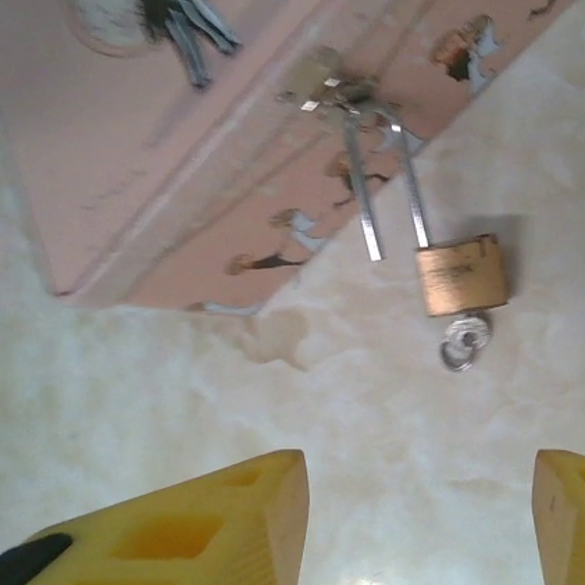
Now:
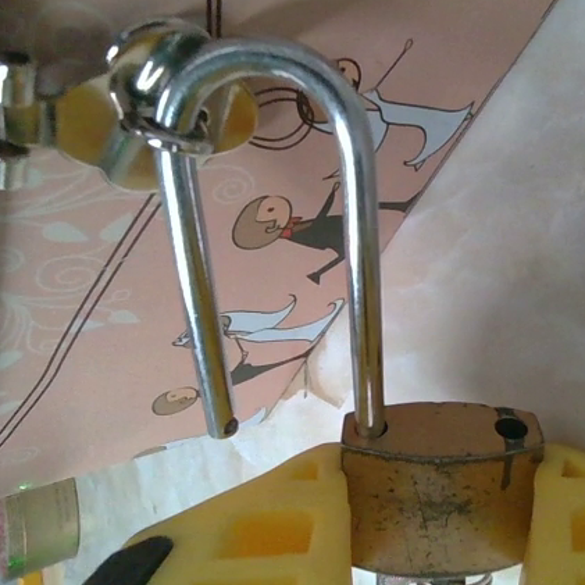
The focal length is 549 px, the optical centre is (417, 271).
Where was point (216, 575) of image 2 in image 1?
on the gripper
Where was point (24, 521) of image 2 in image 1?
out of view
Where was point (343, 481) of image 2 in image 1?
on the gripper
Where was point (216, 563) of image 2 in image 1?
on the gripper
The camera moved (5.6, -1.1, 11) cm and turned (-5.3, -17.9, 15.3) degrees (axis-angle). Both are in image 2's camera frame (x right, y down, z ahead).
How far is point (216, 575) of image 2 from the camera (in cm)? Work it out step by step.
Match in image 1: it moves with the camera, so can't triangulate
Estimated depth ~ 5.7 cm
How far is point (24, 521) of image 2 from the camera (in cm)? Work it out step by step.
Match in image 1: out of view, so can't triangulate
Estimated depth ~ 34.6 cm
